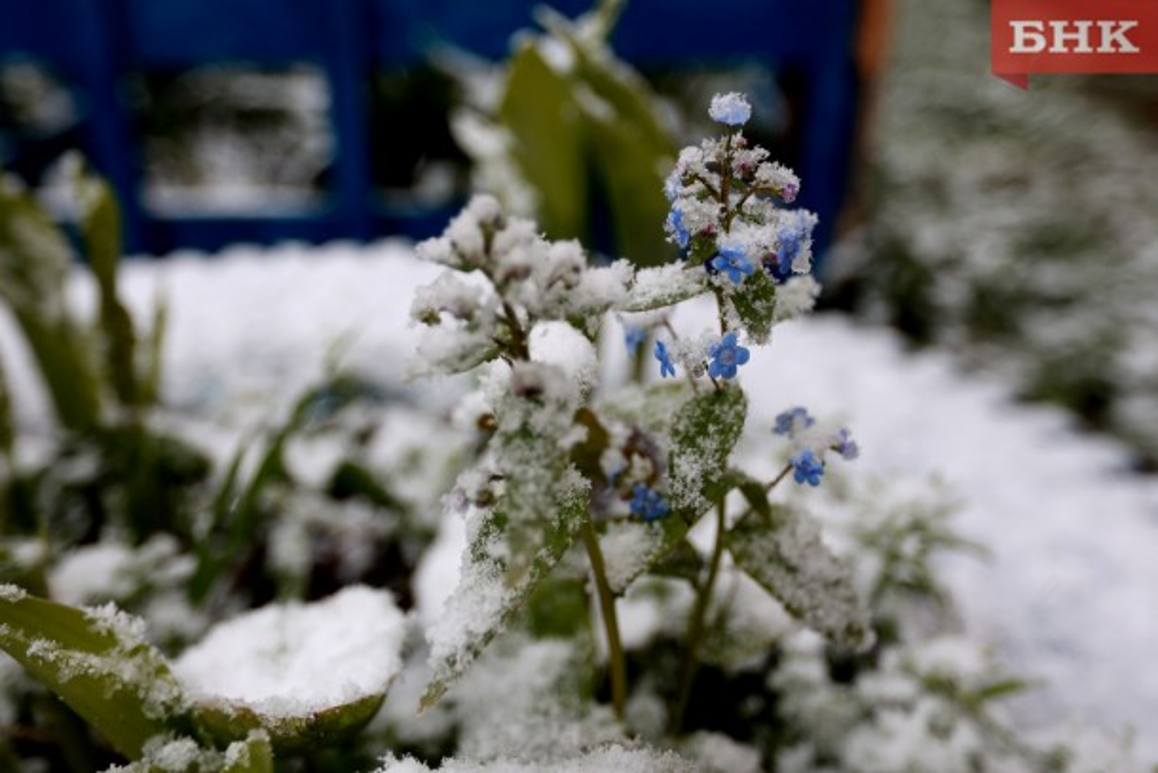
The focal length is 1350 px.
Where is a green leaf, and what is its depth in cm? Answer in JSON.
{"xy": [105, 274], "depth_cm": 42.1}
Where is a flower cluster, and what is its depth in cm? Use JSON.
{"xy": [739, 242], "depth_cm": 23.9}
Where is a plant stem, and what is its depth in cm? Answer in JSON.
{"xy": [697, 627], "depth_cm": 30.5}
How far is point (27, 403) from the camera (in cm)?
54.9
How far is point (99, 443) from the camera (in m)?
0.47
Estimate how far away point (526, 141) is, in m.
0.47
